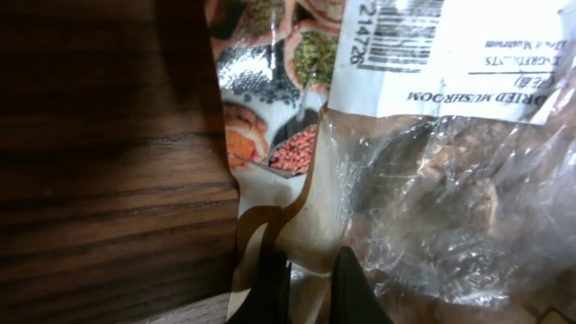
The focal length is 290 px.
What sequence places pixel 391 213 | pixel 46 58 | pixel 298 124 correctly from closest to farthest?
pixel 46 58, pixel 298 124, pixel 391 213

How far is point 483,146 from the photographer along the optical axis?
0.096 metres

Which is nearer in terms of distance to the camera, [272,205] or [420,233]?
[272,205]

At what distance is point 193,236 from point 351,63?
2.31 inches

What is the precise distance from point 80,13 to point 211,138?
0.108 feet

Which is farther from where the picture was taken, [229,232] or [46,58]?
[229,232]

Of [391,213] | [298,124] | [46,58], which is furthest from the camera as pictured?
[391,213]

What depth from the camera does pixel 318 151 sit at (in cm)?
7.6

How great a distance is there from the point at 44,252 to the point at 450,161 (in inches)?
4.38

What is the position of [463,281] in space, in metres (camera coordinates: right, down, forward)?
(0.065, 0.044, 0.109)

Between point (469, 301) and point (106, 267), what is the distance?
0.401 feet

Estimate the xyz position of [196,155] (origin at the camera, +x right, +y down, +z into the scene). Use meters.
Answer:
(-0.022, -0.002, 0.069)

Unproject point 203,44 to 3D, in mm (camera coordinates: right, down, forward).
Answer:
(-18, -25, 62)

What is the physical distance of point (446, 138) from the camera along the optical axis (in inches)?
3.59

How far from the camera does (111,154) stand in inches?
2.37

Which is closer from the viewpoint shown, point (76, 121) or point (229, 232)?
point (76, 121)

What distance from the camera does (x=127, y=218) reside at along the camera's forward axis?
0.217 feet

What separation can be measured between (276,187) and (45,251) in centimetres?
5.2

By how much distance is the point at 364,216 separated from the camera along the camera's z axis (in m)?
0.093

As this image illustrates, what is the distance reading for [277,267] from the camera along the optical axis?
0.249 ft

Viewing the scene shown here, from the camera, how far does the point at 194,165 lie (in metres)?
0.069

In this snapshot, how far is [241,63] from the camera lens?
0.061 metres

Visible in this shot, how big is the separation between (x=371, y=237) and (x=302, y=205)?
3.2 cm
